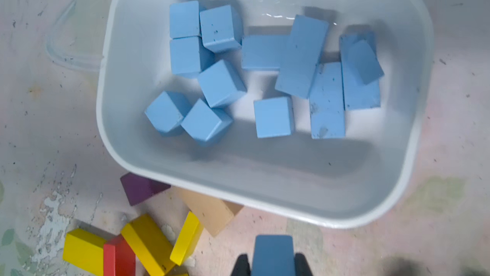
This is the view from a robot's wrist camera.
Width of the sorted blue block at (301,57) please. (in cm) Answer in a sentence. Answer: The sorted blue block at (301,57) is approximately 3.1 cm in width.
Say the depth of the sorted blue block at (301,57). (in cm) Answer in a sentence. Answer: From the viewpoint of this photo, the sorted blue block at (301,57) is 21.6 cm away.
